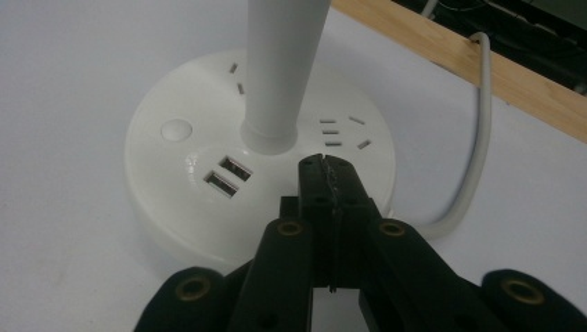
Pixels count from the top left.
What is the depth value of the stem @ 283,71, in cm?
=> approximately 8.2 cm
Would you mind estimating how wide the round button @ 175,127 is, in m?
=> approximately 0.012 m
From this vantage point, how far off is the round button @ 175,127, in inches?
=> approximately 4.9 in
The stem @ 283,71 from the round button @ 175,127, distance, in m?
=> approximately 0.062 m
